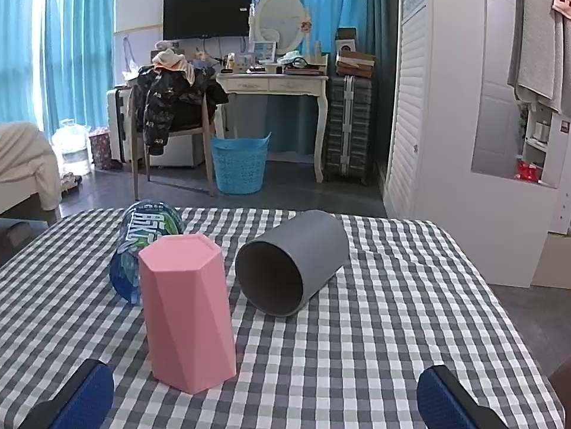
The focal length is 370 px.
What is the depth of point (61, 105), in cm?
302.9
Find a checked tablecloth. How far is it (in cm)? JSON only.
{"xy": [326, 393], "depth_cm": 24.0}
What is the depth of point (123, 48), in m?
2.622
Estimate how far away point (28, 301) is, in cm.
32.0
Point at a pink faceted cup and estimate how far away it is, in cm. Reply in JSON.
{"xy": [188, 314], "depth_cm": 21.3}
